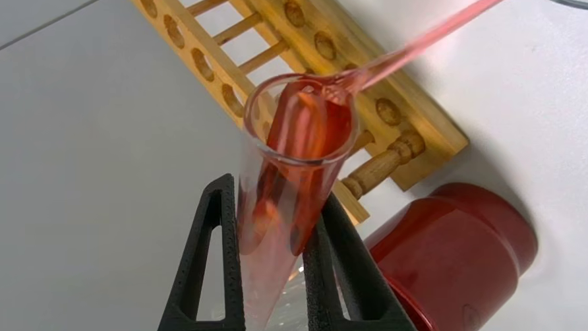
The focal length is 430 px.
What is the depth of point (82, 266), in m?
0.41
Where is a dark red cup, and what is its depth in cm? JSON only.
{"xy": [454, 248], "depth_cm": 22.7}
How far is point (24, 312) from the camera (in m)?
0.39
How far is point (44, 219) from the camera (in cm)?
42.1
